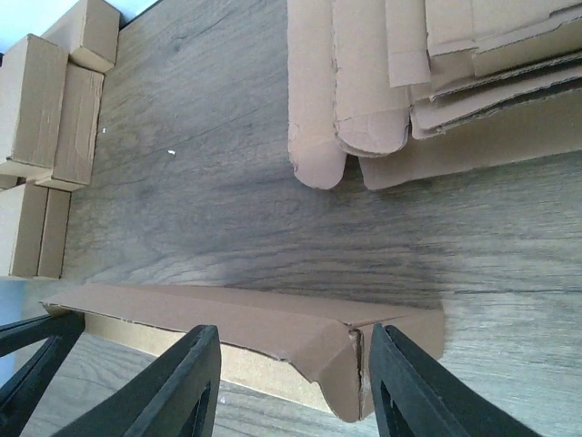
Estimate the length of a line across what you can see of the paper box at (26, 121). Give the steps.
Real size ≈ 19.3 cm
Endpoints: (21, 176), (36, 37)
Size in the image = √((36 − 21)² + (176 − 37)²) = 140 px
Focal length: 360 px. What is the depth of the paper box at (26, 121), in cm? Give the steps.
Distance from the camera = focal length × real size ÷ size in the image = 360 × 19.3 ÷ 140 = 49.6 cm
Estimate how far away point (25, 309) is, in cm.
59.9
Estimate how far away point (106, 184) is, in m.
0.504
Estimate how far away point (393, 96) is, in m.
0.266
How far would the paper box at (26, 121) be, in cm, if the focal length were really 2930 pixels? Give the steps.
Distance from the camera = focal length × real size ÷ size in the image = 2930 × 19.3 ÷ 140 = 403.9 cm
